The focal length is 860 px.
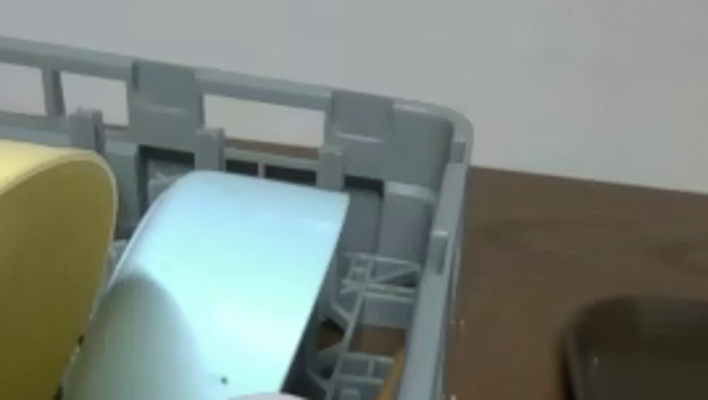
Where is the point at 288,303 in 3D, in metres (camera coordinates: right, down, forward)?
(-0.016, 0.026, 0.220)

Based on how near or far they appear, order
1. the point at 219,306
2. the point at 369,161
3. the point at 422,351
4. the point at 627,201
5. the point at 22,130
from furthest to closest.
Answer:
the point at 627,201 > the point at 22,130 > the point at 369,161 > the point at 422,351 > the point at 219,306

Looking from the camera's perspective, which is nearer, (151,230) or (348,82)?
(151,230)

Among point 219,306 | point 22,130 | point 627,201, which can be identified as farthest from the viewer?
point 627,201

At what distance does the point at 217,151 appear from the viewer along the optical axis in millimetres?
450

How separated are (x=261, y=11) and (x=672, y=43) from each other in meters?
0.272

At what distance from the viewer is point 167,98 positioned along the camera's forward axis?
447mm

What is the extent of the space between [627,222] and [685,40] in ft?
0.423

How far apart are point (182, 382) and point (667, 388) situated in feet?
0.868

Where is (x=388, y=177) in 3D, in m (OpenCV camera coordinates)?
(0.019, -0.011, 0.440)

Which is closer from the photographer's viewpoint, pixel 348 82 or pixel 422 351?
pixel 422 351

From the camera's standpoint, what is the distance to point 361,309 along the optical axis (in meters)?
0.418

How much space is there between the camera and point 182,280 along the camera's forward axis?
222 millimetres

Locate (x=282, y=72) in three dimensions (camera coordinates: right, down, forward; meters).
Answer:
(-0.044, -0.084, 0.608)

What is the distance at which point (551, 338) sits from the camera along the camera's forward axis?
42.7cm

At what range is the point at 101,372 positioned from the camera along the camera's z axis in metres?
0.214

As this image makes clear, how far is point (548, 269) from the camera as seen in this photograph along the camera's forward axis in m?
0.494

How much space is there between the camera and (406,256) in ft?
1.475

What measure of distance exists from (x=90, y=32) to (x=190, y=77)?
0.657ft

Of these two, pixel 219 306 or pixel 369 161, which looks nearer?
pixel 219 306

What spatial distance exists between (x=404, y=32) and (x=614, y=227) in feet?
0.622

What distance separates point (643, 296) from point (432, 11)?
243 millimetres

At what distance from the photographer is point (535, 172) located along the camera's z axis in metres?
0.616
